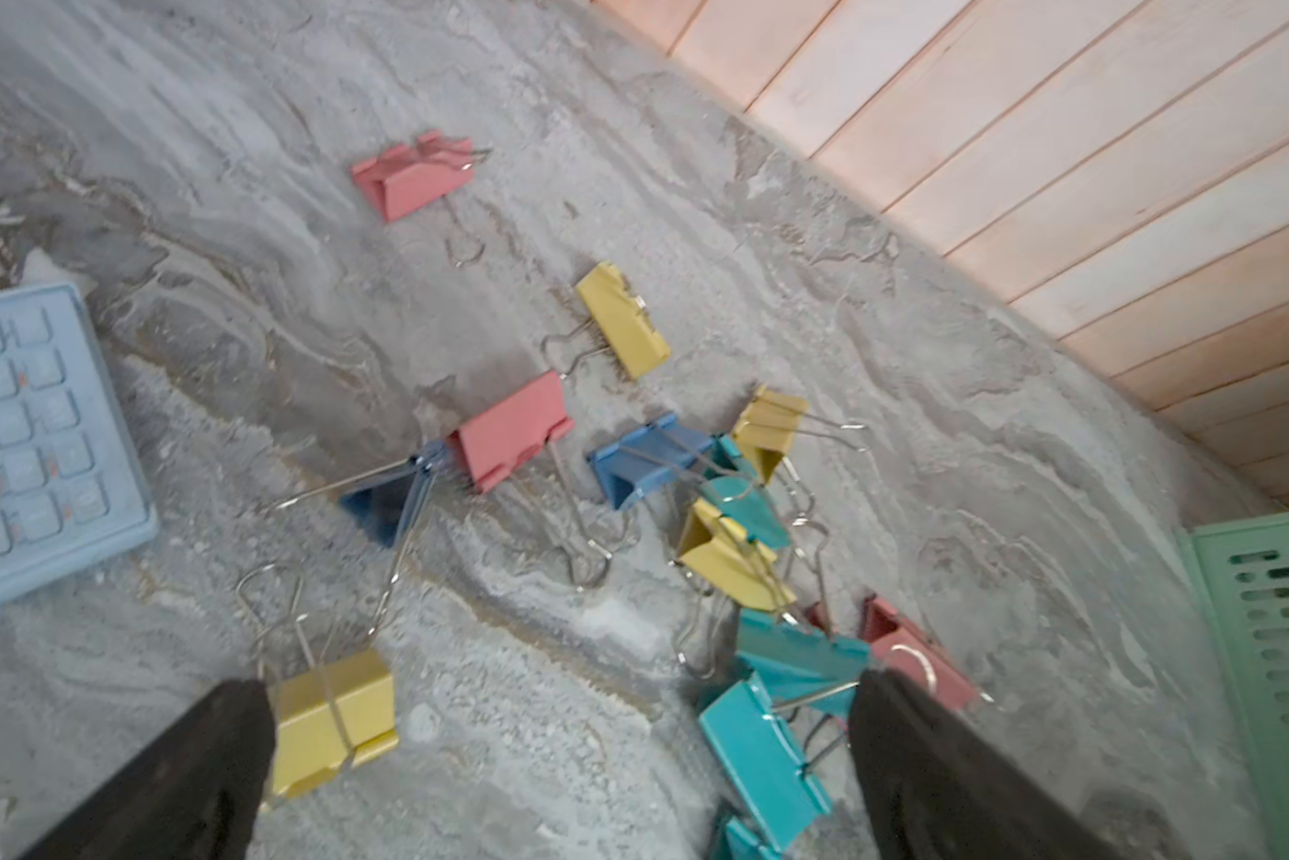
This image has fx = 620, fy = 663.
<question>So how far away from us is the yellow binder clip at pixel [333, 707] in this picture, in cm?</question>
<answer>Around 17.1 centimetres</answer>
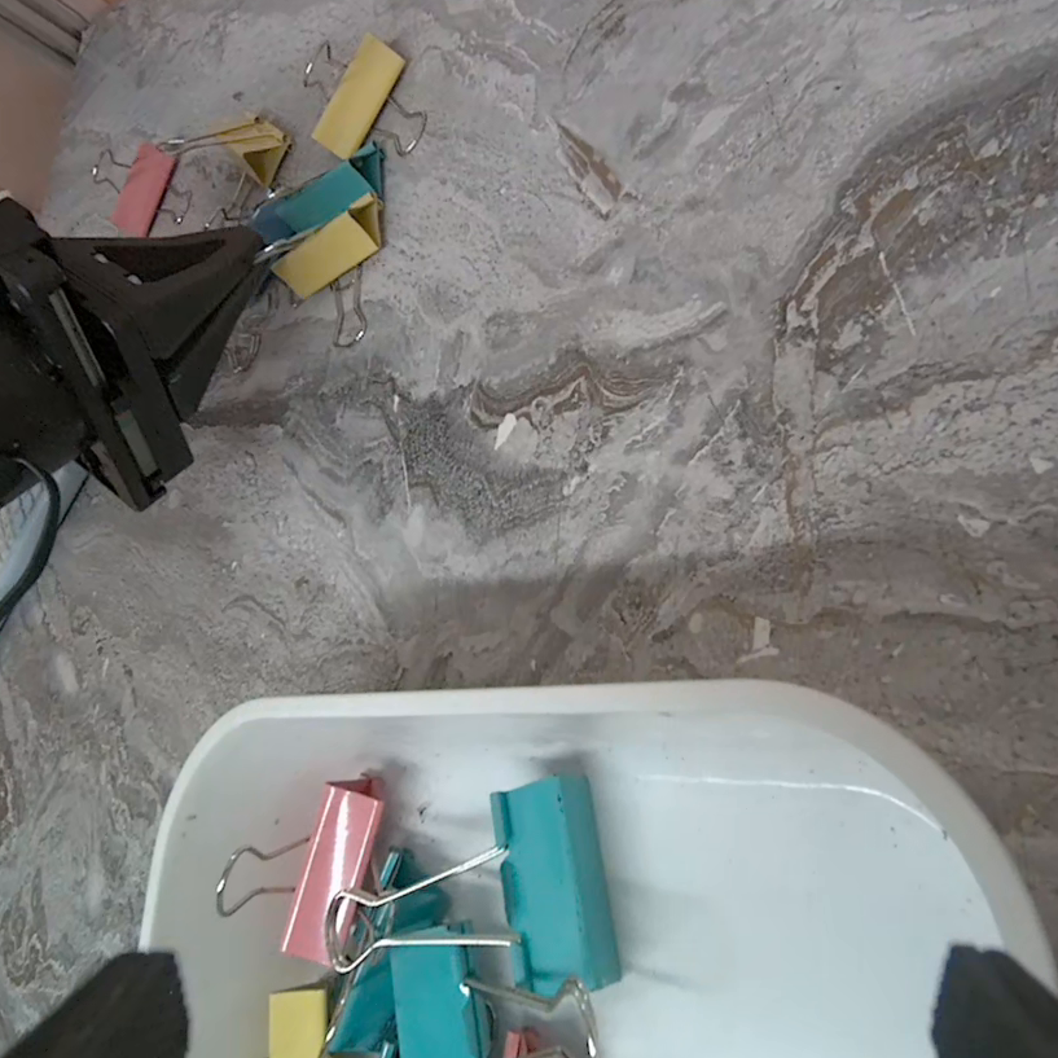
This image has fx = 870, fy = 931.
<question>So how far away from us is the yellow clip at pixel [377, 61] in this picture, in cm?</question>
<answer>Around 40.1 centimetres</answer>
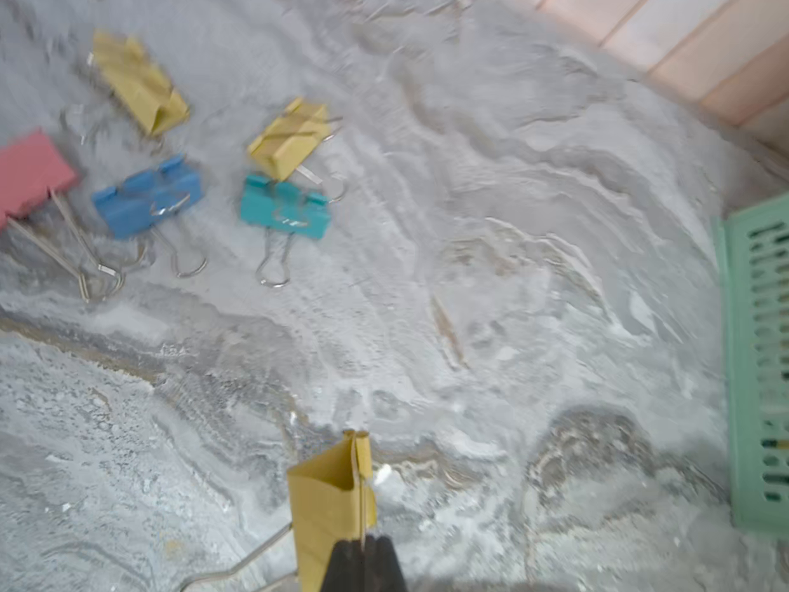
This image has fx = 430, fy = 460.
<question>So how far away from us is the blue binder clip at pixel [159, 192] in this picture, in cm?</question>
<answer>Around 22.1 centimetres</answer>
